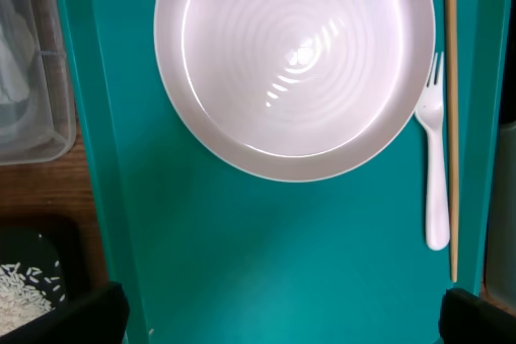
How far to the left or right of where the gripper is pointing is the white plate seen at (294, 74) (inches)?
right by 0.3 inches
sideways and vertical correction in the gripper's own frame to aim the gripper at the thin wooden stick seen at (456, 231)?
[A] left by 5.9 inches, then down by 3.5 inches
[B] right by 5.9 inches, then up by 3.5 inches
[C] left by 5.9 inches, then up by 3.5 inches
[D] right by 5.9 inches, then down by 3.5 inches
D
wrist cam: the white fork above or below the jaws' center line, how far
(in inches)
up by 0.4 inches
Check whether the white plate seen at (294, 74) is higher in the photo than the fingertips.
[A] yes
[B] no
A
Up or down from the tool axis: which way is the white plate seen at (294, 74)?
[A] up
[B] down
A
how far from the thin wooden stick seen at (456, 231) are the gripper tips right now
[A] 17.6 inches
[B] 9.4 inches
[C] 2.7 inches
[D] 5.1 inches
B
